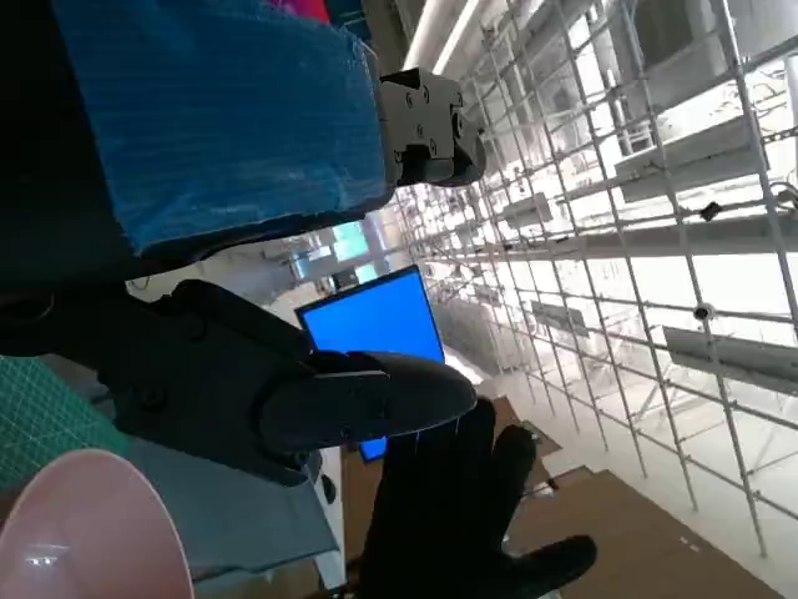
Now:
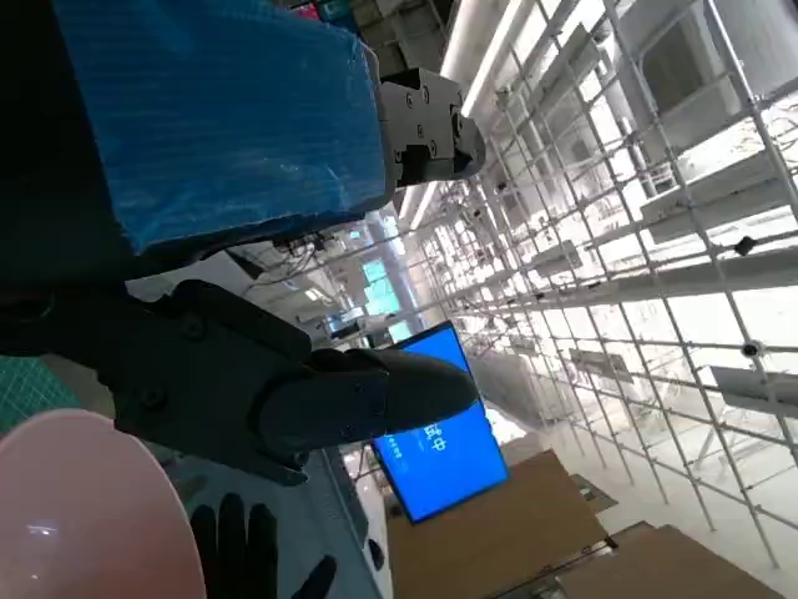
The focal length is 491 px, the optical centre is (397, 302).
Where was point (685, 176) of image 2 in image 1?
[662, 136]
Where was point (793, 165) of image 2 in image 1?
[766, 134]
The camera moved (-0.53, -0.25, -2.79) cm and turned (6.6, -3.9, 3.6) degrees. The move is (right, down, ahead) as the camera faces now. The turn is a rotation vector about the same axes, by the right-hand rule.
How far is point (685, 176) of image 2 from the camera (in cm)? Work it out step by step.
In image 1: (662, 136)
Lens distortion: small
With the camera's turn undone = (662, 136) rotated by (-6.6, 3.9, -3.6) degrees = (687, 175)
Parallax in x = 687 − 685 = 2 px, too small to triangulate
Depth by eye ≈ 297.4 cm
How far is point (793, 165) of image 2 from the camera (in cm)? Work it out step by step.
In image 1: (766, 134)
Lens distortion: small
With the camera's turn undone = (766, 134) rotated by (-6.6, 3.9, -3.6) degrees = (796, 164)
Parallax in x = 796 − 793 = 3 px, too small to triangulate
Depth by eye ≈ 236.6 cm
